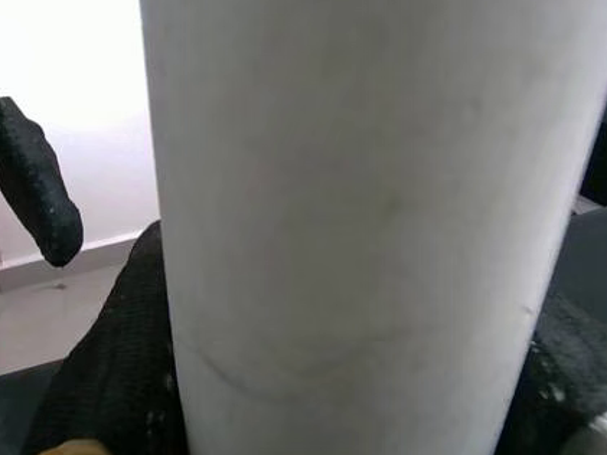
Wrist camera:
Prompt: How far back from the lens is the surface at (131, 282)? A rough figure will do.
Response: 7 centimetres

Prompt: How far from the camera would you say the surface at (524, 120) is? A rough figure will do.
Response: 5 centimetres

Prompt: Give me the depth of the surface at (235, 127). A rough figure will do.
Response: 5 centimetres

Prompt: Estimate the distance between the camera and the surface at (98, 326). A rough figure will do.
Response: 7 centimetres

